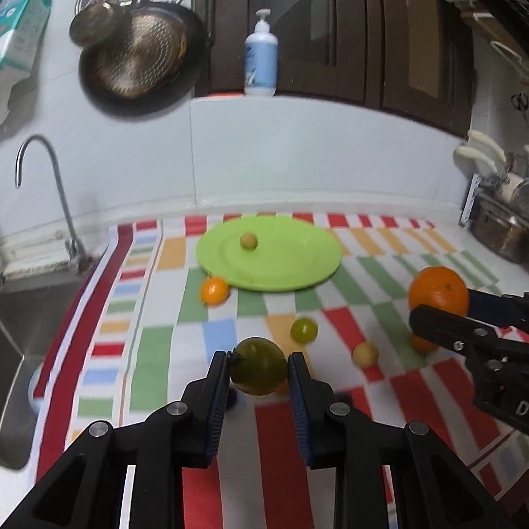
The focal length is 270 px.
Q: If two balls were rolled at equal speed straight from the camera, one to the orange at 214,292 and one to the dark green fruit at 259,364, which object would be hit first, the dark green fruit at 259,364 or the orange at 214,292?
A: the dark green fruit
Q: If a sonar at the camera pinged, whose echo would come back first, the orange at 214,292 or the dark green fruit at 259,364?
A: the dark green fruit
